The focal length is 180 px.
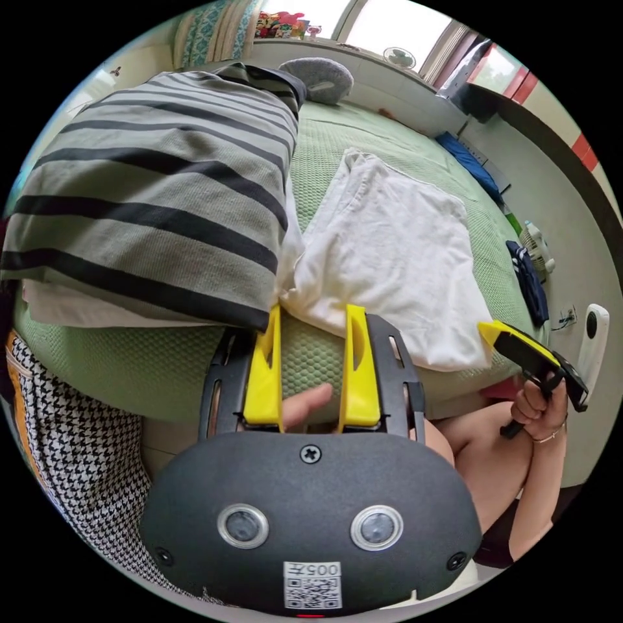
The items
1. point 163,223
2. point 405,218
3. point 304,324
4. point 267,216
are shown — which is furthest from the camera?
point 405,218

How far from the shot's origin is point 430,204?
29.0cm

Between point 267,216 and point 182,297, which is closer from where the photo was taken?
point 182,297

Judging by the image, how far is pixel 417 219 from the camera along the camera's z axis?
25.9 cm

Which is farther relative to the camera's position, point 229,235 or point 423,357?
point 423,357

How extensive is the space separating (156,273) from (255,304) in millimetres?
56

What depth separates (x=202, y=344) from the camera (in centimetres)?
16.1

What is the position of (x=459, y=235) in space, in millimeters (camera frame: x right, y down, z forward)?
(292, -157, 276)

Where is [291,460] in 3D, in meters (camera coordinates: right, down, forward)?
(-0.007, 0.044, 0.044)

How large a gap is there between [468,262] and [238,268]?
0.373 metres

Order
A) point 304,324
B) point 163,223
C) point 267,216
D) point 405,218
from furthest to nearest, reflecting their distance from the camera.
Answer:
point 405,218, point 304,324, point 267,216, point 163,223

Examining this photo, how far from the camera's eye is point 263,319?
0.101 metres

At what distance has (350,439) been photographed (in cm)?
4.9

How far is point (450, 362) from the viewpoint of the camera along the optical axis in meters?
0.193

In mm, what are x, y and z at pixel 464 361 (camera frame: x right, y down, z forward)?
(202, 65, 191)

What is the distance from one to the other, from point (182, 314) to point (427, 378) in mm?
259

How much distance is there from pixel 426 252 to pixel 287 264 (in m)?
0.228

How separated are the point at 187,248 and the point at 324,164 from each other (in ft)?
1.048

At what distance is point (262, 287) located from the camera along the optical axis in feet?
0.327

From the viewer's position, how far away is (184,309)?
78 millimetres

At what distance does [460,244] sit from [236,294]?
0.385 meters

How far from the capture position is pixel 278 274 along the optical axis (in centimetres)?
13.2

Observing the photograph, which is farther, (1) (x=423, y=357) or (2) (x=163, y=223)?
(1) (x=423, y=357)
